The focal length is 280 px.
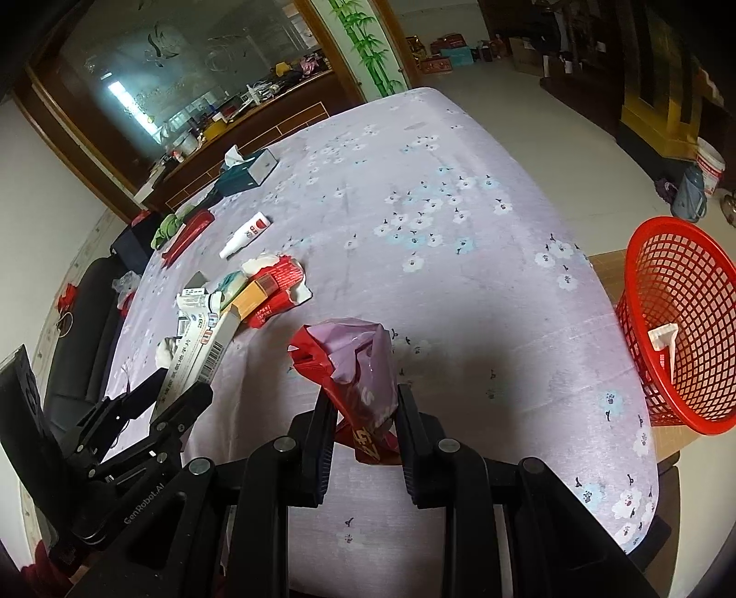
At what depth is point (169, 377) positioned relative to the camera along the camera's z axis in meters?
0.182

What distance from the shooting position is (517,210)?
0.246 meters

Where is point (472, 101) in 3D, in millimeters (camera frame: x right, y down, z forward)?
(1011, -1988, 1888)

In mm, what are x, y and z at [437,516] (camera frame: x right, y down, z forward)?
(51, 137, 154)

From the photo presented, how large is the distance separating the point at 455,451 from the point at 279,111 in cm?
121.4

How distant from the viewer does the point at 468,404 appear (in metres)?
0.189

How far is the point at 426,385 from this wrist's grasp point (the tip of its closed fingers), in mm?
95

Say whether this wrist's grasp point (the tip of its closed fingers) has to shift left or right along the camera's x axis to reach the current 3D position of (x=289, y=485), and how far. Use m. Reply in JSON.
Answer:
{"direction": "left", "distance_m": 0.021}

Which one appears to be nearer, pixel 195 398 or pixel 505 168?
pixel 195 398

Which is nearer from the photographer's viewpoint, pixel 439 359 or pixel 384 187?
pixel 439 359

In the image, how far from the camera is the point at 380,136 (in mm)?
447

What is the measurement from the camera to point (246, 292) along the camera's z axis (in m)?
0.290

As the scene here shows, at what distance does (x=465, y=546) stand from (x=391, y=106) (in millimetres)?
713

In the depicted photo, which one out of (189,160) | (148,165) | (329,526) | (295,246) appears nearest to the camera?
(329,526)

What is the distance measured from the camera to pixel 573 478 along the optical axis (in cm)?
12.4

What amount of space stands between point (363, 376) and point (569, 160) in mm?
1917

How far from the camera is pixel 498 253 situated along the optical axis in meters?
0.235

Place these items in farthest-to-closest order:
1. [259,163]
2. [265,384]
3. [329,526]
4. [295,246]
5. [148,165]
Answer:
[148,165], [259,163], [295,246], [265,384], [329,526]

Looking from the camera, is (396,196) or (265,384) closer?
(265,384)

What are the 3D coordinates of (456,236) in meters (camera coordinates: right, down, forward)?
(0.094, -0.081, 0.266)

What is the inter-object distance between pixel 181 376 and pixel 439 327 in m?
0.209

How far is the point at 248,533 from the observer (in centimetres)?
4.3

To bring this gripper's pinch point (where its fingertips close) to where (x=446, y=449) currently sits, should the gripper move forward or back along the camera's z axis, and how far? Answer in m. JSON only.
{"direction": "back", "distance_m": 0.057}

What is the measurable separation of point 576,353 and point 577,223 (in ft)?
4.198

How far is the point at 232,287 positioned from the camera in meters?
0.313

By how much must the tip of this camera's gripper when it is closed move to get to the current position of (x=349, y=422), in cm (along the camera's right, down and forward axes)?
(-0.6, 0.3, -2.6)

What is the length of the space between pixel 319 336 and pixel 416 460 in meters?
0.071
